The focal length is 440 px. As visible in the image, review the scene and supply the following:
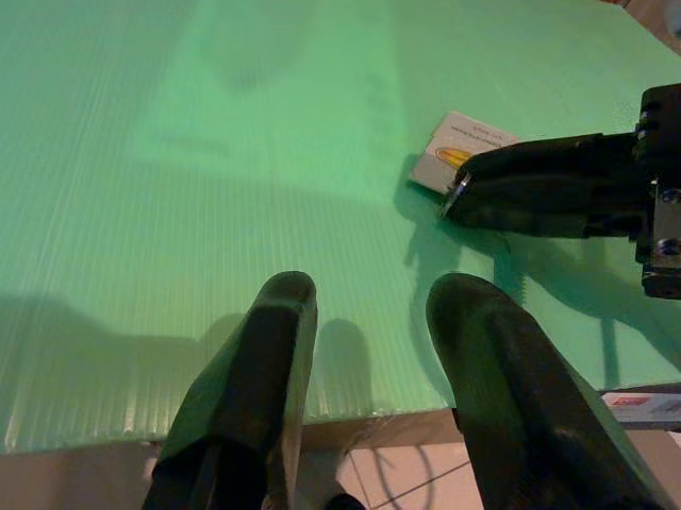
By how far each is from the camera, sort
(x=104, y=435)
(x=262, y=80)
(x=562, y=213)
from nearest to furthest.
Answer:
(x=104, y=435), (x=562, y=213), (x=262, y=80)

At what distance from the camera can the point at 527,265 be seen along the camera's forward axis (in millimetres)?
191

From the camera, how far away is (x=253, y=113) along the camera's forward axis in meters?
0.200

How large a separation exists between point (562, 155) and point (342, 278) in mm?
94

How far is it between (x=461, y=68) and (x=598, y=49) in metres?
0.194

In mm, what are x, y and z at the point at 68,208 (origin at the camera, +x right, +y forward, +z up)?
(-91, 143, 15)

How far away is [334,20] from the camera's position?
0.282 metres

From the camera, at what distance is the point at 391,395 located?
0.459ft

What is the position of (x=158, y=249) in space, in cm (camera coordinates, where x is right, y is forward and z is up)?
(-6.1, 14.3, 0.1)

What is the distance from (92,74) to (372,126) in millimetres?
129

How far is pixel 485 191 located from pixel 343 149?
6.9 cm

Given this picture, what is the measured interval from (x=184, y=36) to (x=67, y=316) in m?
0.164

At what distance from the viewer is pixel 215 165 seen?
0.174 meters

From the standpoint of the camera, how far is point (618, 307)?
7.44 inches

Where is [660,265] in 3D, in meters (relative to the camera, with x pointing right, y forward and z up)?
(0.107, 0.144, -0.004)

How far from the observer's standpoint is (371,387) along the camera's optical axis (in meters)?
0.140

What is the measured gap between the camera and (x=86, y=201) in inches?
5.77

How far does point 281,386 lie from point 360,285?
0.100m

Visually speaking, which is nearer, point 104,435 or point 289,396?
point 289,396

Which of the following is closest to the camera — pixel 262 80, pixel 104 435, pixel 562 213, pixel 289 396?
pixel 289 396

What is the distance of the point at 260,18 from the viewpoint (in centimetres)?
25.4

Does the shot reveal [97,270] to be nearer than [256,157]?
Yes

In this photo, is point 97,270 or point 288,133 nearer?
point 97,270
